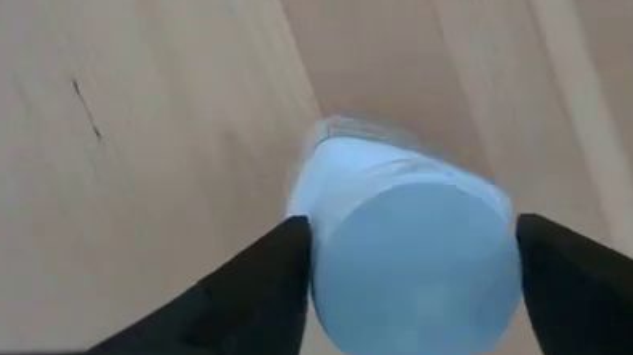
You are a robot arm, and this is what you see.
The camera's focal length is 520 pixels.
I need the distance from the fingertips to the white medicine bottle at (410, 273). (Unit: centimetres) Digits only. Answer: 2
